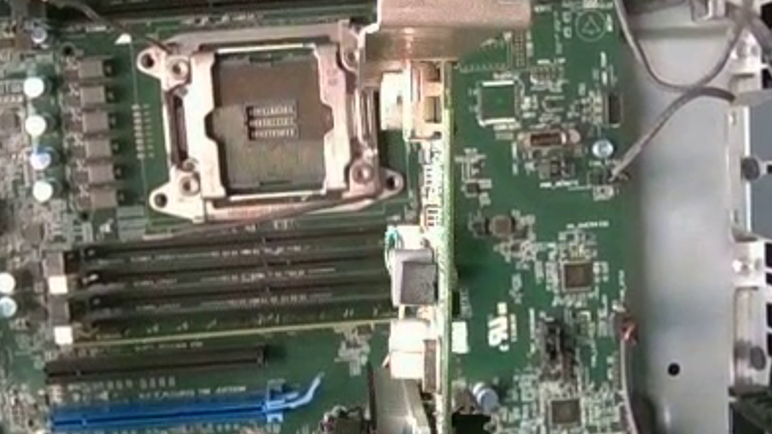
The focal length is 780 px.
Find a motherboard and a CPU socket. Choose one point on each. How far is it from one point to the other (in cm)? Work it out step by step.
Motherboard: pixel (197, 228), depth ~ 31.4 cm
CPU socket: pixel (272, 122), depth ~ 31.1 cm
Offset across the image ~ 5.2 cm
Depth offset = 31.4 - 31.1 = 0.3 cm
Distance = sqrt(offset across the image**2 + depth offset**2) = sqrt(5.2**2 + 0.3**2) = 5.2 cm
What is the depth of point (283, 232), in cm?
31.5
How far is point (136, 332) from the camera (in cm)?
31.6
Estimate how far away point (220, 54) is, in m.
0.31
